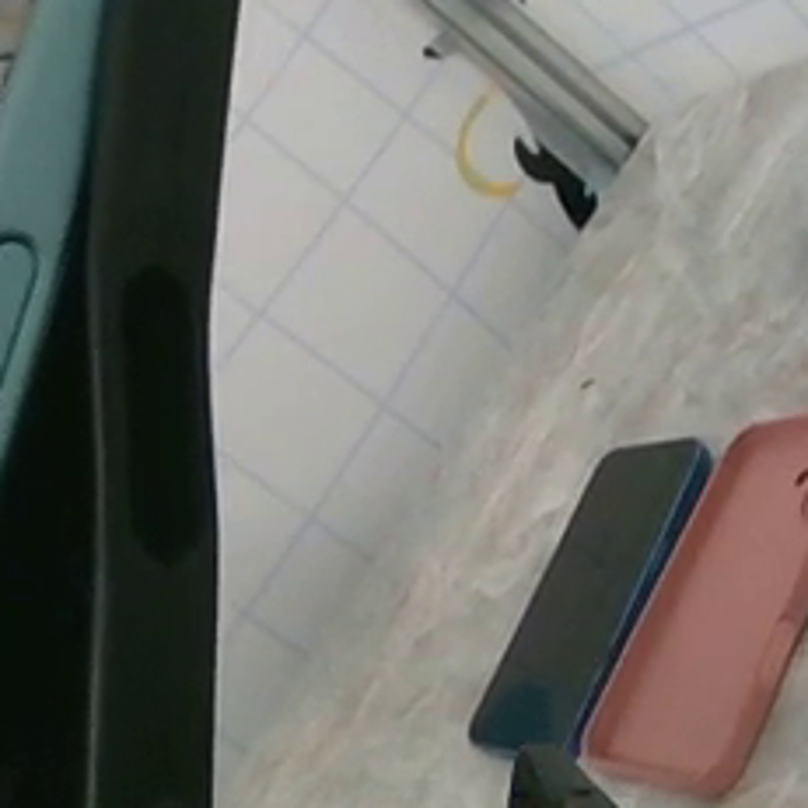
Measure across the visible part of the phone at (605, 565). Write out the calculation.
Real size ≈ 14.5 cm
Opposite edges: (511, 754), (667, 441)
Apparent size = sqrt((667 - 511)^2 + (754 - 441)^2) = 350 px
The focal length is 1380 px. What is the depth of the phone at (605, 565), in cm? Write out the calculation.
Distance = focal length * real size / apparent size = 1380 * 14.5 / 350 = 57.2 cm
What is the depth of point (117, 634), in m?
0.081
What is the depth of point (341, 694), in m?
0.704
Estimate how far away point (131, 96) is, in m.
0.085
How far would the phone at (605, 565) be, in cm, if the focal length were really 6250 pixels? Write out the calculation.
Distance = focal length * real size / apparent size = 6250 * 14.5 / 350 = 258.9 cm
